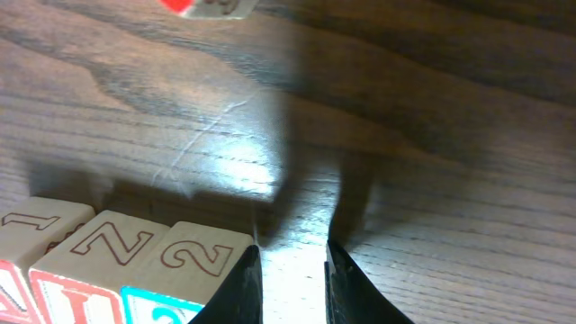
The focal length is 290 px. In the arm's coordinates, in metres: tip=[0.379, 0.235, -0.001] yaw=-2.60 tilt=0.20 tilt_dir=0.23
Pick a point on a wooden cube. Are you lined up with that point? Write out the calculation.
Wooden cube: pixel (183, 273)
Going straight down, the gripper lands at: (288, 253)
Error right in the image ~ -0.027 m
Error up in the image ~ 0.005 m, ignoring height (the point only appears below the landing spot because of the viewpoint)
Image right, in the arm's axes = (cos(yaw), sin(yaw)) = (cos(-2.60), sin(-2.60)) = (-0.857, -0.516)
Image up, in the arm's axes = (-sin(yaw), cos(yaw)) = (0.516, -0.857)
Move = error right * image right + error up * image up = -0.027 * (-0.857, -0.516) + 0.005 * (0.516, -0.857) = (0.026, 0.010) m
New position = tip + move = (0.379, 0.235) + (0.026, 0.010) = (0.405, 0.245) m
Length of the move = sqrt(0.026**2 + 0.010**2) = 0.028 m
Lined up (within 0.02 m)? 0.028 >= 0.02, so no
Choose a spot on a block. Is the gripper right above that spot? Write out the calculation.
Block: pixel (42, 220)
Going straight down, the gripper lands at: (288, 253)
Error right in the image ~ -0.084 m
Error up in the image ~ 0.011 m
Image right, in the arm's axes = (cos(yaw), sin(yaw)) = (cos(-2.60), sin(-2.60)) = (-0.857, -0.516)
Image up, in the arm's axes = (-sin(yaw), cos(yaw)) = (0.516, -0.857)
Move = error right * image right + error up * image up = -0.084 * (-0.857, -0.516) + 0.011 * (0.516, -0.857) = (0.078, 0.034) m
New position = tip + move = (0.379, 0.235) + (0.078, 0.034) = (0.457, 0.269) m
Length of the move = sqrt(0.078**2 + 0.034**2) = 0.085 m
Lined up (within 0.02 m)? 0.085 >= 0.02, so no
